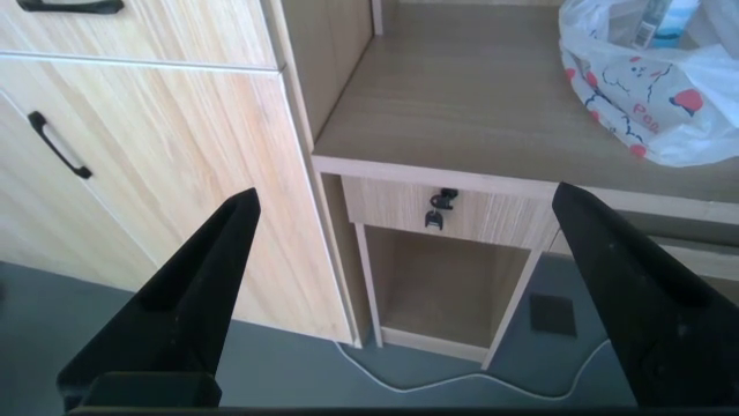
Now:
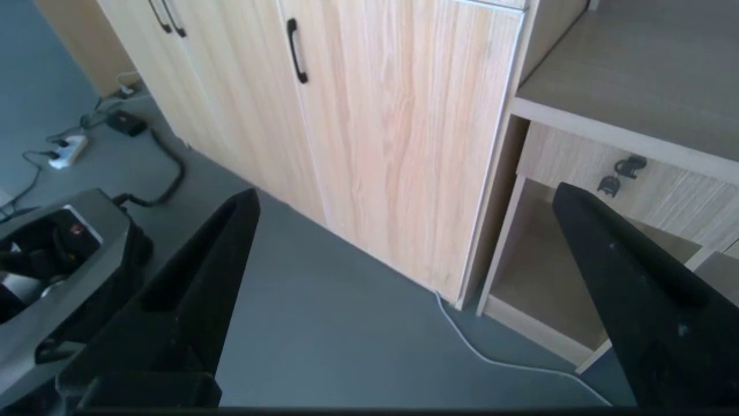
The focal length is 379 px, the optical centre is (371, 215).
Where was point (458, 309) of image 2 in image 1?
[359, 347]
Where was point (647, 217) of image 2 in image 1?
[479, 237]
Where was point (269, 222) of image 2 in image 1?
hidden
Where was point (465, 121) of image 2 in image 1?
[277, 186]
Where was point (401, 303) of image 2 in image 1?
[299, 363]
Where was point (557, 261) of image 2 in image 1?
[435, 269]
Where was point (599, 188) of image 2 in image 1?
[426, 224]
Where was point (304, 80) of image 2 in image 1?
[86, 174]
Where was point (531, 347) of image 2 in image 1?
[437, 360]
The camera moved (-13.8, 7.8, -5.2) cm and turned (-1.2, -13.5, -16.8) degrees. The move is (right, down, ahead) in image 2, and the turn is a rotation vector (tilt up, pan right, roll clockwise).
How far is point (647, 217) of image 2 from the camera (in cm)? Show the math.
Same point in image 1: (479, 237)
Lens distortion: small
With the camera's turn undone = (479, 237) rotated by (1.2, 13.5, 16.8) degrees = (571, 278)
Disparity in x = 571 - 647 = -76 px
Pixels from centre = 571 - 371 = 200 px
Depth = (focal length * move right - pixels from centre * move ahead) / disparity = (379 * (-13.8) - 200 * (-5.2)) / (-76) = (-5230.2 - (-1040)) / (-76) = -4190.2 / (-76) = 55.1 cm
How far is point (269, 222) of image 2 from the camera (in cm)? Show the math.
Same point in image 1: hidden, so can't triangulate
Estimated depth ≈ 124.7 cm
